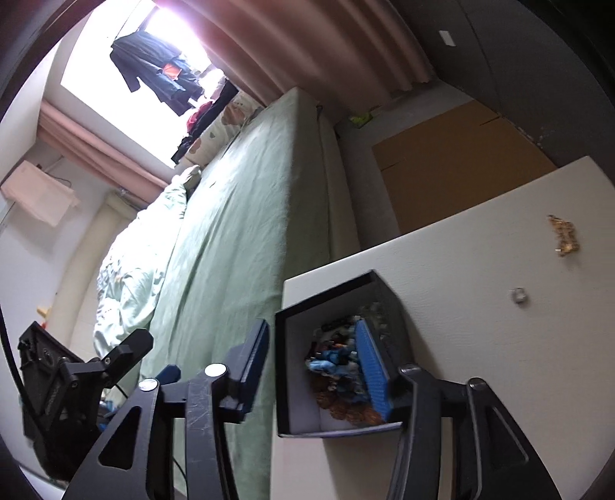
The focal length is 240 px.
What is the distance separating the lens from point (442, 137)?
0.80 meters

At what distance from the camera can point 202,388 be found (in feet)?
0.21

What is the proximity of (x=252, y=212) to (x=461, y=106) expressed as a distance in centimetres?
113.9

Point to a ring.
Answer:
(519, 295)

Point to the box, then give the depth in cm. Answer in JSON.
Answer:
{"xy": [294, 384], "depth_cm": 18.4}

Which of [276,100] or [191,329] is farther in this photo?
[276,100]

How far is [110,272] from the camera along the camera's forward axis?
0.85 m

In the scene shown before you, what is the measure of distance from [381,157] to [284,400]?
1098 mm

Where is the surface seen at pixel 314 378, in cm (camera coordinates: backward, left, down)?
(-19.9, -0.4, 10.3)

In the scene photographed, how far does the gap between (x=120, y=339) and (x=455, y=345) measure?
954 millimetres

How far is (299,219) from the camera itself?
45.5cm

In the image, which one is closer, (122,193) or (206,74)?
(206,74)

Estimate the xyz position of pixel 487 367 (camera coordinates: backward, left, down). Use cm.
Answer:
(-12.5, -13.0, 7.5)

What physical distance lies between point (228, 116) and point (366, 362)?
1702mm

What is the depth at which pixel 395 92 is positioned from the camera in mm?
1107

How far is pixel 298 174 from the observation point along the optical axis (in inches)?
21.34

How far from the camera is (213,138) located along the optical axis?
1441 millimetres

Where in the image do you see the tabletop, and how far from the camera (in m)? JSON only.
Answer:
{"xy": [480, 346], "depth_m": 0.136}

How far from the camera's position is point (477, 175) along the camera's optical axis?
0.63 meters

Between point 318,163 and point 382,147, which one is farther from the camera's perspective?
point 382,147
